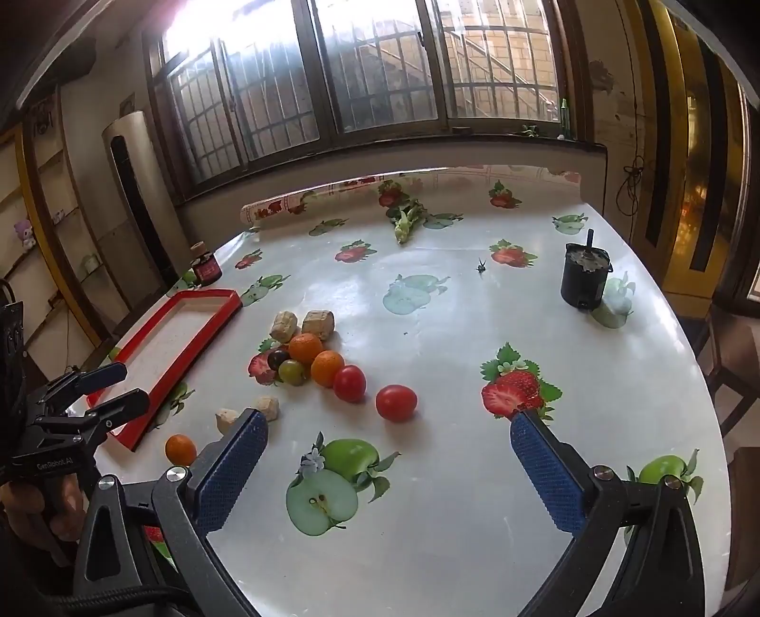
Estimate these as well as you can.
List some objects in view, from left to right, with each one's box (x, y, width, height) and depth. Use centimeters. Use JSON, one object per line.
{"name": "red rectangular tray", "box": [87, 289, 155, 161], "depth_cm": 32.6}
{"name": "small orange fruit", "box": [165, 434, 32, 33], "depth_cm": 21.7}
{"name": "dark glass jar", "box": [191, 242, 31, 44], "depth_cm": 54.1}
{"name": "beige food chunk", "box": [215, 409, 25, 26], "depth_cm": 22.8}
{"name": "beige food chunk", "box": [254, 396, 25, 25], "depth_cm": 23.8}
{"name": "dark purple grape", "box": [267, 349, 24, 22], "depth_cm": 26.9}
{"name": "beige food chunk", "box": [270, 311, 27, 32], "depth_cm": 30.7}
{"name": "green grape", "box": [278, 359, 27, 27], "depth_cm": 25.3}
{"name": "small orange fruit", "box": [288, 334, 35, 32], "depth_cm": 24.9}
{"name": "beige food chunk", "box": [301, 310, 33, 31], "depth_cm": 29.4}
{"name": "small orange fruit", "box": [311, 350, 34, 38], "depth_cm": 22.8}
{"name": "red tomato", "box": [332, 365, 34, 37], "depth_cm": 21.5}
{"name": "red tomato", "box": [376, 384, 42, 38], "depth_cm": 19.0}
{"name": "green vegetable", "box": [391, 199, 36, 45], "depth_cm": 46.6}
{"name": "green bottle", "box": [560, 98, 12, 41], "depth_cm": 84.7}

